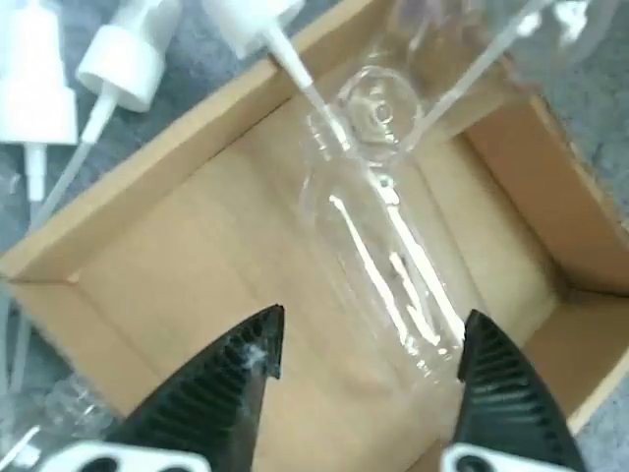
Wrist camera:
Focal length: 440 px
What's the depth of the surface at (536, 116) in this frame? Reply in plain English.
Roughly 6.0 inches from the viewpoint.
Depth to the surface at (228, 352), please. Reply in plain English.
Estimated at 4.1 inches.
Who is nearer to the camera, the surface at (120, 315) or the surface at (445, 182)? Reply in plain English.
Closer: the surface at (120, 315)
